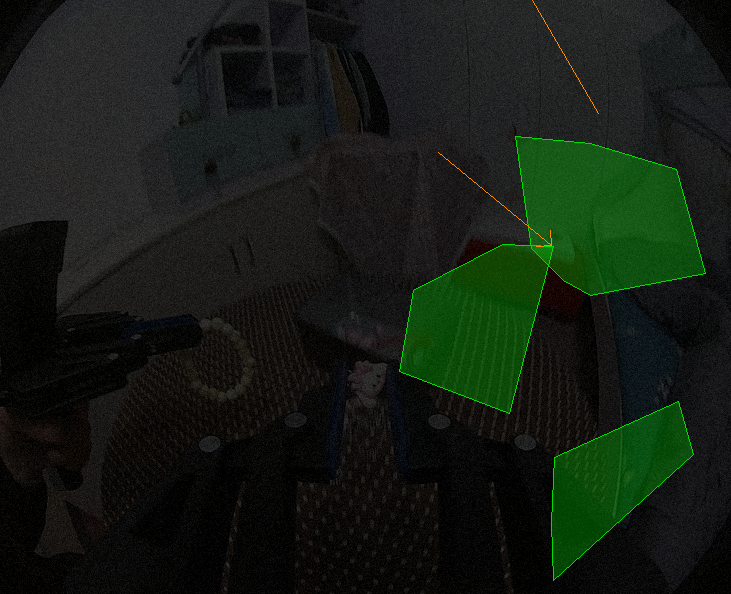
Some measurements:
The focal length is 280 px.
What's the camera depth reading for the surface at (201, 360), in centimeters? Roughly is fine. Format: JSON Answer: {"result_cm": 33}
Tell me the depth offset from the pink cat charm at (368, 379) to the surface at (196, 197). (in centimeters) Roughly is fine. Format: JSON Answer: {"result_cm": 66}
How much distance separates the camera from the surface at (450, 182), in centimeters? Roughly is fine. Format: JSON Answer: {"result_cm": 110}
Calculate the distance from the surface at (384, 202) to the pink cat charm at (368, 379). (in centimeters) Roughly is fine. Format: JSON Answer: {"result_cm": 98}
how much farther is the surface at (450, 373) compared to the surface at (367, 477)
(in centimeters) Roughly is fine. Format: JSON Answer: {"result_cm": 8}
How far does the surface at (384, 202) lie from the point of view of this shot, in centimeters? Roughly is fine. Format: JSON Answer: {"result_cm": 101}
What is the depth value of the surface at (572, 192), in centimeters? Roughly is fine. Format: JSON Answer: {"result_cm": 113}
